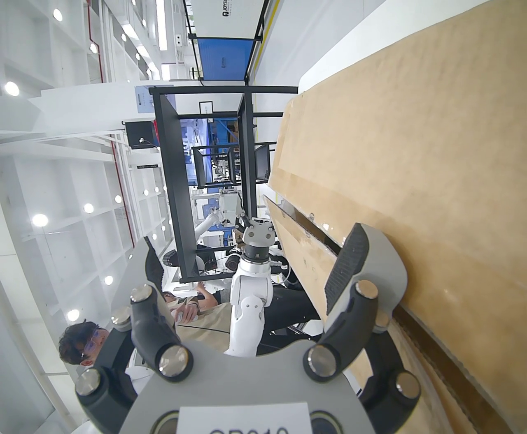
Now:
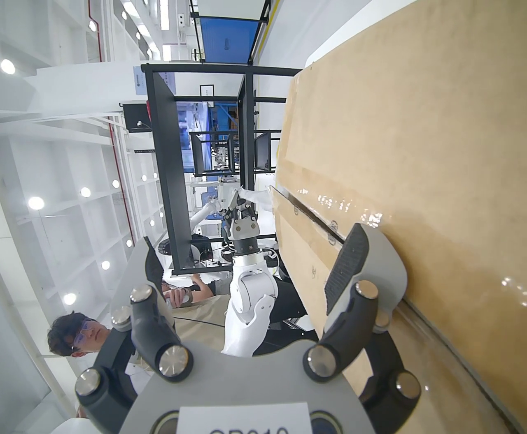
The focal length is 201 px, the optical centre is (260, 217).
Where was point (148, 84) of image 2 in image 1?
[156, 105]
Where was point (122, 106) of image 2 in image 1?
[125, 124]
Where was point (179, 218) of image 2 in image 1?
[184, 229]
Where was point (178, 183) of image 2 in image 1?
[183, 196]
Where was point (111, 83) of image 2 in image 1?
[113, 102]
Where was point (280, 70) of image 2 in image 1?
[276, 88]
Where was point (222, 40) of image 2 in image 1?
[219, 58]
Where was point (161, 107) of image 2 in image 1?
[167, 125]
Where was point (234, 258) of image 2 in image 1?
[241, 261]
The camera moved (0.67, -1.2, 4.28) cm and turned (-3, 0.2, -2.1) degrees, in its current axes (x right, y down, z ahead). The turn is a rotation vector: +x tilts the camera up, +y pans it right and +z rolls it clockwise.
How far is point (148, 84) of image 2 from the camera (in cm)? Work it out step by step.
In image 1: (156, 105)
Lens distortion: too large to triangulate
Estimated depth ≈ 64.1 cm
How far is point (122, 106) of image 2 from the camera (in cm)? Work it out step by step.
In image 1: (125, 124)
Lens distortion: too large to triangulate
Estimated depth ≈ 312.6 cm
